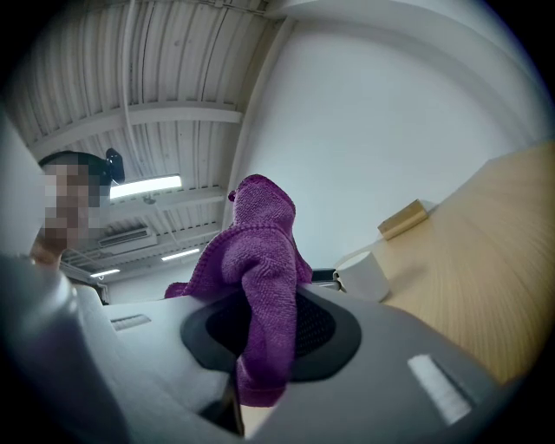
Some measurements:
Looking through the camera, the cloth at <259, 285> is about seven centimetres away.
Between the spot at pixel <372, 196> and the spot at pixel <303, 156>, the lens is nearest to the spot at pixel <372, 196>.
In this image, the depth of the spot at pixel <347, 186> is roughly seventy-one centimetres.
